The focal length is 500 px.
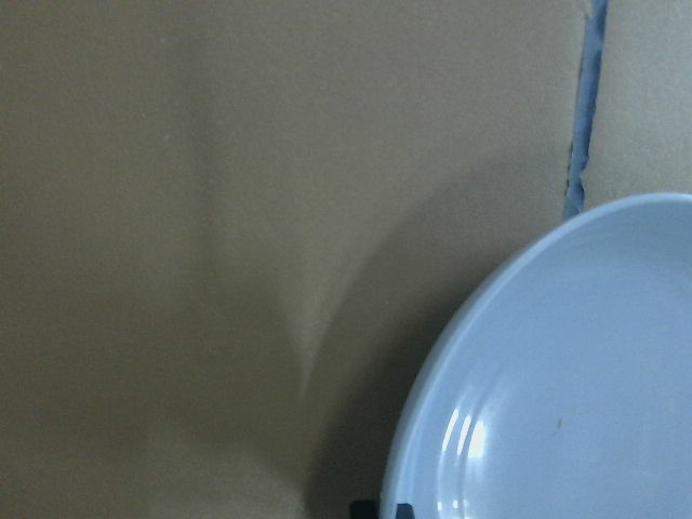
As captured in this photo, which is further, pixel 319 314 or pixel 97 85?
pixel 319 314

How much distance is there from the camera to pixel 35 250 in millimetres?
119

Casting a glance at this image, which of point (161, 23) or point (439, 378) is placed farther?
point (439, 378)

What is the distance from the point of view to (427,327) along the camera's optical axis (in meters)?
0.167

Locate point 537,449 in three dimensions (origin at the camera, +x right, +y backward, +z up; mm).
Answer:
(69, -180, -67)

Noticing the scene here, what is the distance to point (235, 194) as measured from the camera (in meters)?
0.136

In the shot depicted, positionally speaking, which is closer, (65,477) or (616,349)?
(65,477)

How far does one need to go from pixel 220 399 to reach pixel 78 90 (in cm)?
8.7

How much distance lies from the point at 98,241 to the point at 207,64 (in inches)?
2.06

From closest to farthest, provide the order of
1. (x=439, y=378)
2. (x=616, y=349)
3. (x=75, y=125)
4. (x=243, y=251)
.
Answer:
(x=75, y=125), (x=243, y=251), (x=439, y=378), (x=616, y=349)

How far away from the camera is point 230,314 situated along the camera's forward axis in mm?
140

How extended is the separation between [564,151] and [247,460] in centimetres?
15.0

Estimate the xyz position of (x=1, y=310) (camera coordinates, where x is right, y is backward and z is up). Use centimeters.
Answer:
(-8.1, -11.7, -1.1)

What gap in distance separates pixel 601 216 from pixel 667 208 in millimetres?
27

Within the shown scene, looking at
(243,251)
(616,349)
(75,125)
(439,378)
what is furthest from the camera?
(616,349)

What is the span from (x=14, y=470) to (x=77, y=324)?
39 mm

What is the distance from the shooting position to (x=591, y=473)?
0.615 ft

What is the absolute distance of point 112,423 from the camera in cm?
13.1

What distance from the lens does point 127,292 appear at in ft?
0.420

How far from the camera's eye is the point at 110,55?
12.0 cm

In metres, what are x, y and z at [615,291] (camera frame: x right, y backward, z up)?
(0.100, -0.187, -0.011)

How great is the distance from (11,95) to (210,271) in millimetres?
60

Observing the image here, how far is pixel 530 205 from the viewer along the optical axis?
0.585 feet
